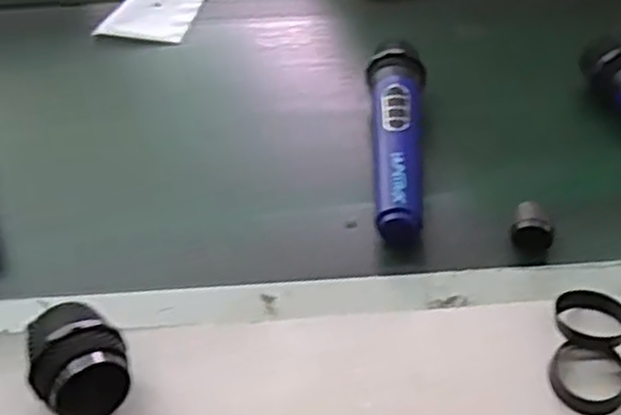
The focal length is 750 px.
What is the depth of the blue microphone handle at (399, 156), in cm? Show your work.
Edge pixels: (396, 41), (395, 248)
Real span ≈ 15.6 cm
Apparent span = √((396 - 395)² + (248 - 41)²) = 207 px
Depth = focal length · real span / apparent span = 750 · 15.6 / 207 = 56.5 cm
